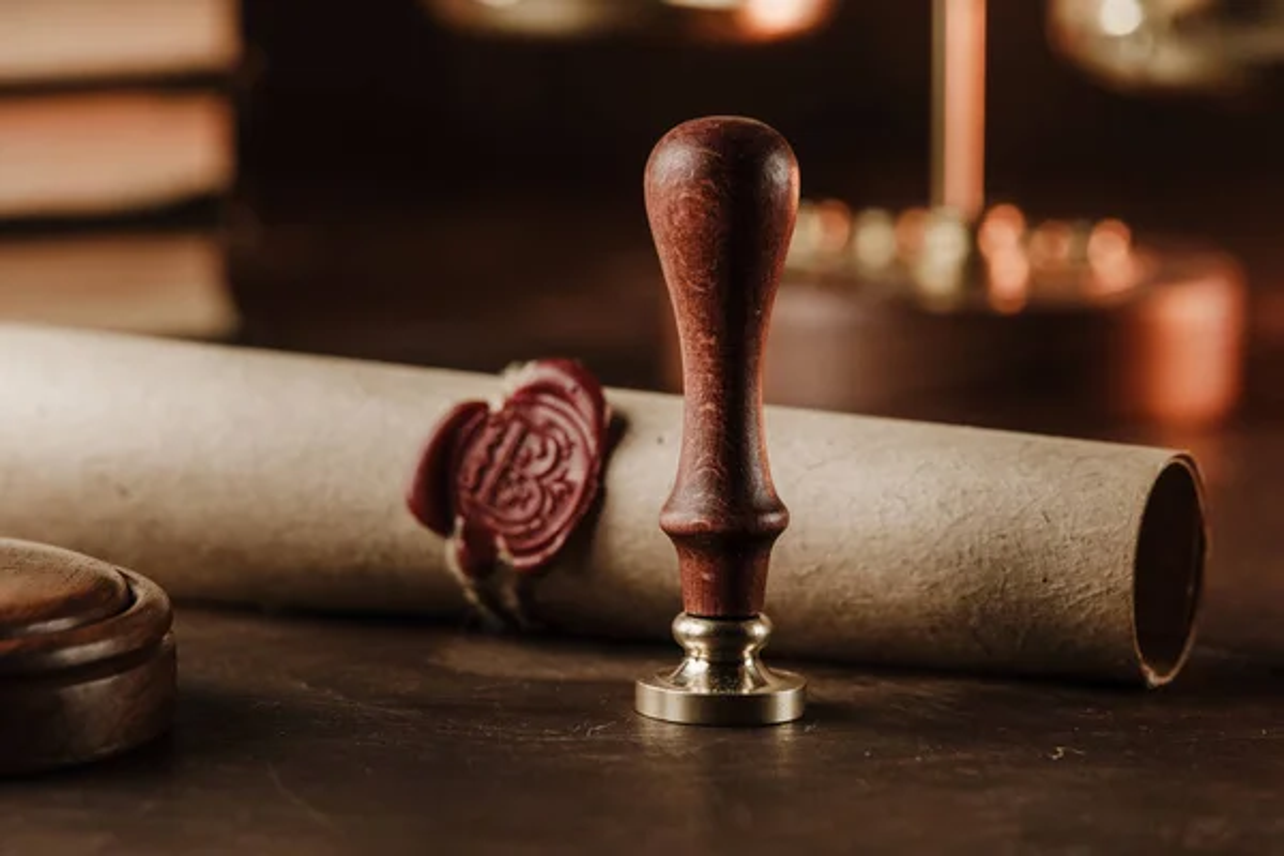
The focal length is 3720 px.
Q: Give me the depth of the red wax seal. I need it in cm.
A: 59.9 cm
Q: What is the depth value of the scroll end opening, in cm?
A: 59.1 cm
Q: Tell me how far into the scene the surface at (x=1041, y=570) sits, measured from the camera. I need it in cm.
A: 57.0 cm
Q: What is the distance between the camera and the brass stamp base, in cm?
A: 54.7 cm
